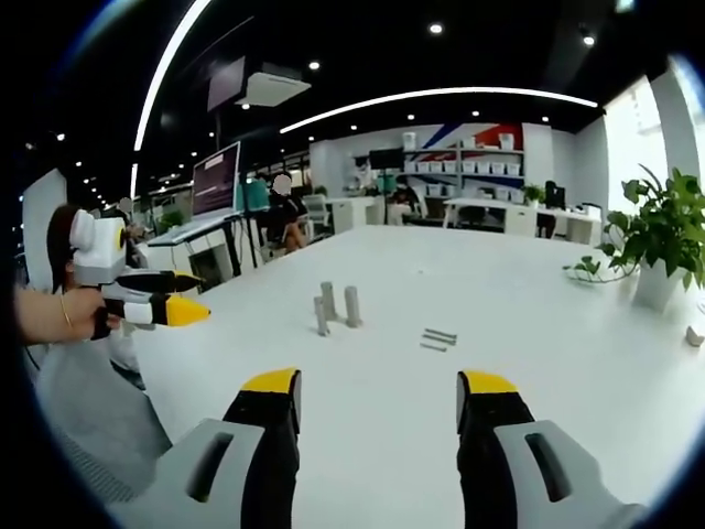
**Which one is closer to the lens, the surface at (356,166) or the surface at (305,413), in this image?**
the surface at (305,413)

**the depth at the surface at (349,213)? Roughly is fine.**
373 cm

**How much distance separates the camera from the surface at (375,153)? Roughly is fine.**
395 cm

**Camera-to-surface at (354,171) range? Roughly is fine.**
527 cm

